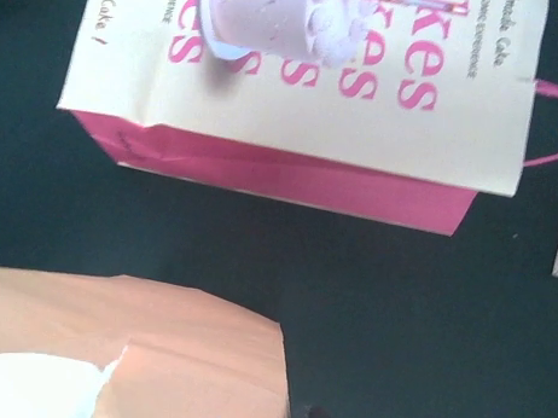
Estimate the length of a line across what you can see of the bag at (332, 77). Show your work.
Actual span ≈ 26.9 cm
Edge pixels: (78, 39), (530, 108)
Span in the image = sqrt((530 - 78)^2 + (108 - 39)^2) = 457 px
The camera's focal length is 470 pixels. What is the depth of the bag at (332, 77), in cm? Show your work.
Depth = focal length * actual span / span in the image = 470 * 26.9 / 457 = 27.7 cm
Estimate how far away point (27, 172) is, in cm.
38.9
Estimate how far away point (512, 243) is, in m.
0.363
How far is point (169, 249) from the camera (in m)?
0.373
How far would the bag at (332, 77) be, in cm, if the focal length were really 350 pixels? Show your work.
Depth = focal length * actual span / span in the image = 350 * 26.9 / 457 = 20.6 cm
